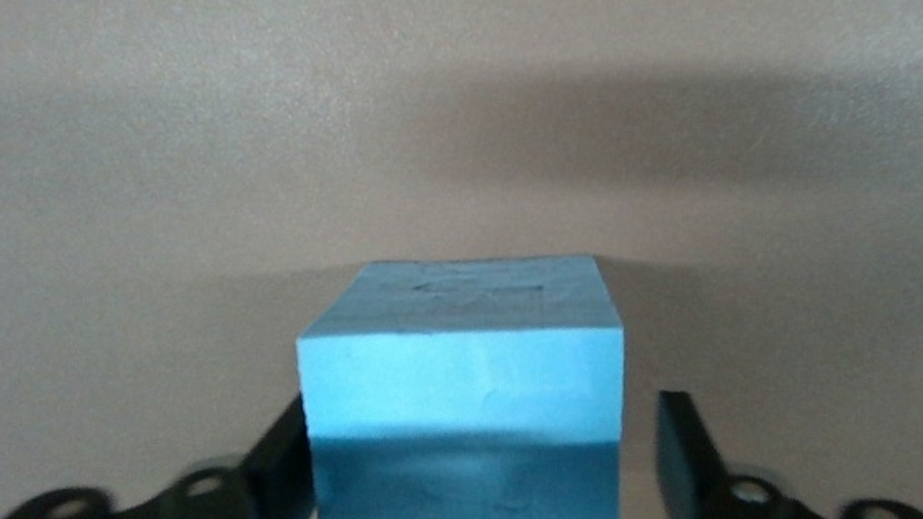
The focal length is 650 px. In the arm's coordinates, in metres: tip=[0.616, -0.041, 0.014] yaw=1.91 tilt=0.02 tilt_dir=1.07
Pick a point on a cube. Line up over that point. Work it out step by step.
Cube: at (461, 438)
Going straight down, the gripper lands at: (496, 437)
Offset right in the picture ≈ -0.003 m
Offset up in the picture ≈ 0.023 m
Picture right, in the arm's axes = (cos(yaw), sin(yaw)) = (cos(1.91), sin(1.91)) = (-0.333, 0.943)
Picture up, in the arm's axes = (-sin(yaw), cos(yaw)) = (-0.943, -0.333)
Move = offset right × picture right + offset up × picture up = -0.003 × (-0.333, 0.943) + 0.023 × (-0.943, -0.333) = (-0.021, -0.010) m
Target = tip + move = (0.616, -0.041) + (-0.021, -0.010) = (0.595, -0.051) m
Distance to move = √((-0.021)² + (-0.010)²) = 0.023 m
Lined up already (within 0.02 m)? 0.023 ≥ 0.02, so no
